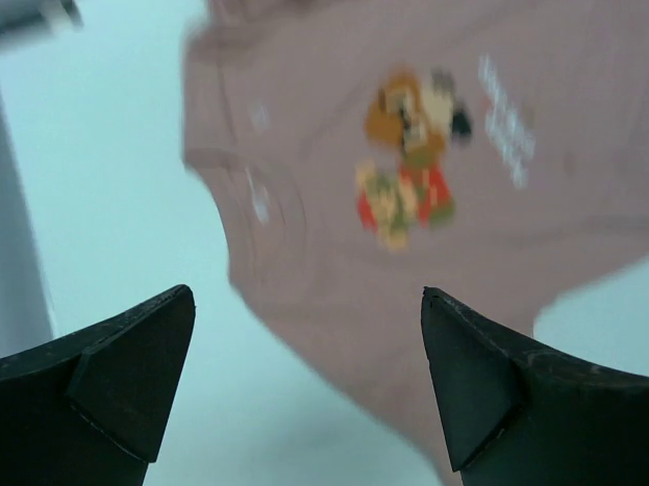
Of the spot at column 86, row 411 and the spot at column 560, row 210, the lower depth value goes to the spot at column 86, row 411.
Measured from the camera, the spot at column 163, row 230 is 44 centimetres away.
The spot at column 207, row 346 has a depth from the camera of 42 centimetres.
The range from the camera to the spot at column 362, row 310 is 42 centimetres.
